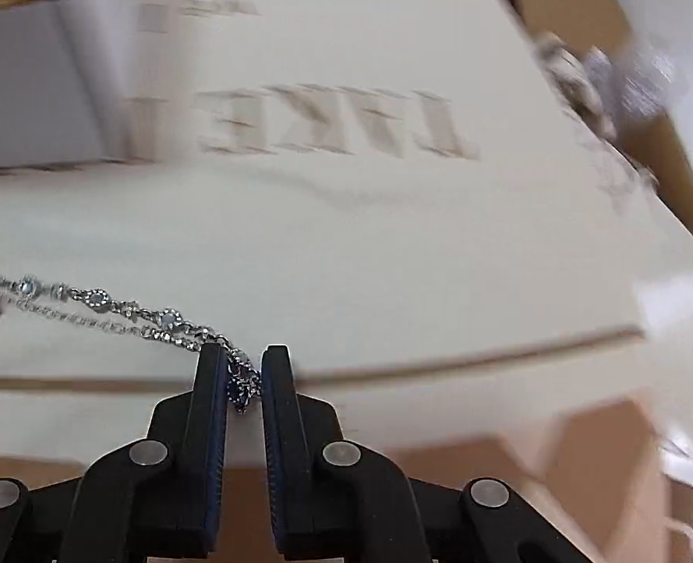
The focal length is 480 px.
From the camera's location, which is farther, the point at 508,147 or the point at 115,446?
the point at 508,147

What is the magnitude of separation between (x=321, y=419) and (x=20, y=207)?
119mm

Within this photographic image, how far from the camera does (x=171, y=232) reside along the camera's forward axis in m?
0.138

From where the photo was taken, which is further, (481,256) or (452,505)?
(481,256)

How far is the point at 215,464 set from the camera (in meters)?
0.073

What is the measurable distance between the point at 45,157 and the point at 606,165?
59.3 centimetres

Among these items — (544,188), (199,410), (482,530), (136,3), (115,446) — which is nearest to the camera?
(482,530)

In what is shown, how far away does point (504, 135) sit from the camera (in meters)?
0.179

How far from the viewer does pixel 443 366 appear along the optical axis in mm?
145

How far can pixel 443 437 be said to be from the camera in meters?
0.138

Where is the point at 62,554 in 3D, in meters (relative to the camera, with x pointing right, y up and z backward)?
(-0.033, -0.036, -0.045)

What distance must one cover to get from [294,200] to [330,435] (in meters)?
0.086

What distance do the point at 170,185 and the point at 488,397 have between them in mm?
121

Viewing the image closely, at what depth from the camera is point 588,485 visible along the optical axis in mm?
144

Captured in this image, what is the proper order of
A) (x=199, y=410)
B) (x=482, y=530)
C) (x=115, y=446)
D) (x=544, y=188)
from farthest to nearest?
(x=544, y=188) > (x=115, y=446) > (x=199, y=410) > (x=482, y=530)

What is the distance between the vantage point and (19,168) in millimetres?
133

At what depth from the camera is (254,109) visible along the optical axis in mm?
158

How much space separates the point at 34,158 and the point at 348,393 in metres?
0.125

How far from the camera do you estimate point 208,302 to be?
13.5 cm

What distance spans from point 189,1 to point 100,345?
0.144 metres

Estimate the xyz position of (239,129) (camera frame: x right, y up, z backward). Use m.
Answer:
(-0.035, 0.051, -0.154)

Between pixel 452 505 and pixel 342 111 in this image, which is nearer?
pixel 452 505

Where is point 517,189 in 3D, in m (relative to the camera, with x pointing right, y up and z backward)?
(0.066, 0.033, -0.172)
